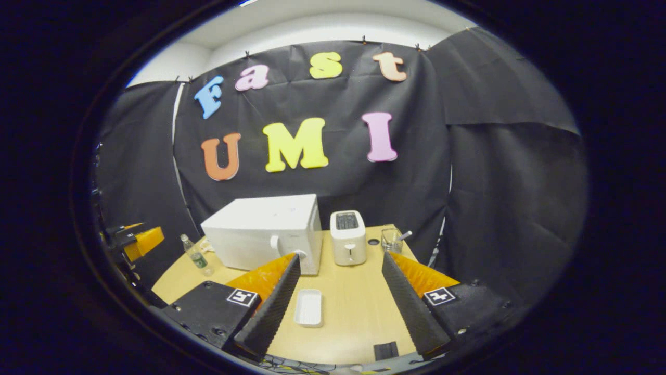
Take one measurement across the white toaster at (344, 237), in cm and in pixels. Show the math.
True span ~ 11.0 cm
Opposite edges: (332, 238), (365, 237)
Span in pixels = sqrt((365 - 332)**2 + (238 - 237)**2) = 33 px
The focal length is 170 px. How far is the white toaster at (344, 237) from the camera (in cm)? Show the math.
Distance = focal length * true span / span in pixels = 170 * 11.0 / 33 = 56.7 cm
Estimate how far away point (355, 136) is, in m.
0.837
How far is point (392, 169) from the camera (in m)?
0.871
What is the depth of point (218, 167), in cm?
85.1
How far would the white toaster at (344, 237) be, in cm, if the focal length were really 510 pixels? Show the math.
Distance = focal length * true span / span in pixels = 510 * 11.0 / 33 = 170.0 cm
